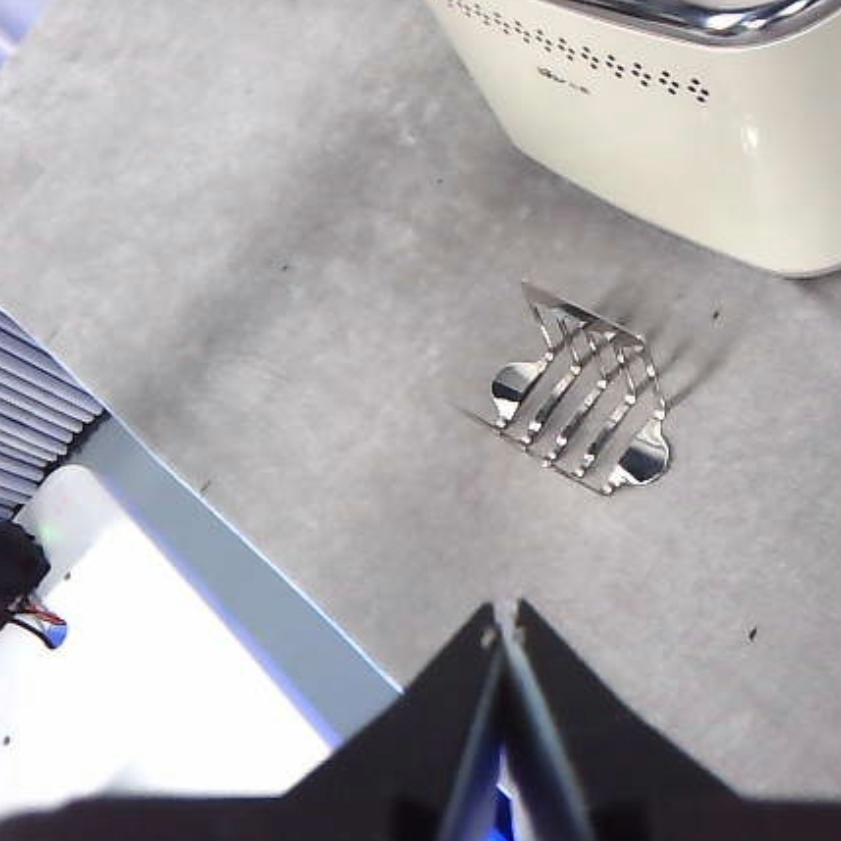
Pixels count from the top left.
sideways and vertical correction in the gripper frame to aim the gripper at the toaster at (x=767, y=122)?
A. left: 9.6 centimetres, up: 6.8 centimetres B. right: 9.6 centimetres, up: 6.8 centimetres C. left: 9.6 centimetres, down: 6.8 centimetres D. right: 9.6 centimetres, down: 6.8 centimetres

B.

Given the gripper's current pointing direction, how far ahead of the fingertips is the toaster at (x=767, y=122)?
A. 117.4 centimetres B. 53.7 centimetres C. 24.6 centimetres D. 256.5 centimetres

C.

